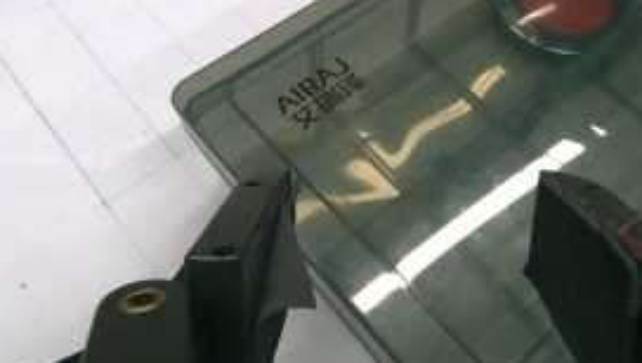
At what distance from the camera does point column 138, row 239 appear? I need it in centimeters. Maybe 18.6 centimeters.
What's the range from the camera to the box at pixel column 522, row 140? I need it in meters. About 0.194 meters from the camera.
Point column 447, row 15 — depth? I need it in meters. Point column 447, row 15 sits about 0.220 meters away.
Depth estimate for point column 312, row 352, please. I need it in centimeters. Roughly 16.5 centimeters from the viewpoint.
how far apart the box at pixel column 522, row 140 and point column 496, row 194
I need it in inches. It comes to 1.1 inches.
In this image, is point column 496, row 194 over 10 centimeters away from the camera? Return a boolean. True
